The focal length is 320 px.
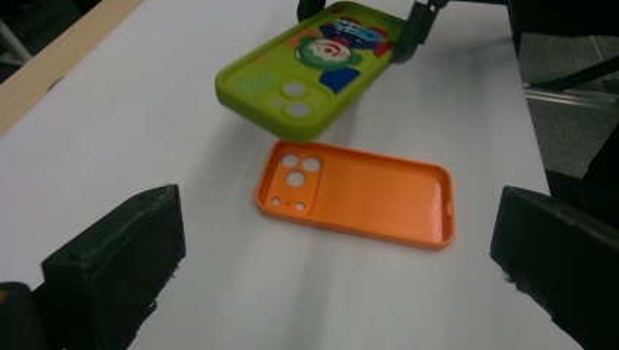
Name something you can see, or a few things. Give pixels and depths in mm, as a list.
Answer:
- green case [311, 69]: 201 mm

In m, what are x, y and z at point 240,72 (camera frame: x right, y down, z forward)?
(-0.042, -0.064, 0.198)

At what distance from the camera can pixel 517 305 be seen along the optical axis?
0.696 feet

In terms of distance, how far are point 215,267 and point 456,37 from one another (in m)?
0.399

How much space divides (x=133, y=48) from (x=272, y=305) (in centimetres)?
35.4

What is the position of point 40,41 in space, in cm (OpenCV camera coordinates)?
(-137.3, -68.2, 160.8)

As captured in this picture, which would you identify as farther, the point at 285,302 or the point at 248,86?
the point at 285,302

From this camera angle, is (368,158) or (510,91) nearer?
(368,158)

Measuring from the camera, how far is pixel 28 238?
23.8 cm

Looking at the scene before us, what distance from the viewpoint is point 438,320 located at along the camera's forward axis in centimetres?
20.7

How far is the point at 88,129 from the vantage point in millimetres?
306

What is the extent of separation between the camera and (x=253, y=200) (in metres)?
0.260

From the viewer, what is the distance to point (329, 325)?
0.204 meters

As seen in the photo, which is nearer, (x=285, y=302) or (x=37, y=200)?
(x=285, y=302)

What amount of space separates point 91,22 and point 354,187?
1.522ft

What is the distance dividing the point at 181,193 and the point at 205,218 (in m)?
0.034

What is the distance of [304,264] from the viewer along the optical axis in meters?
0.228

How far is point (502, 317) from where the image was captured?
20.8 cm
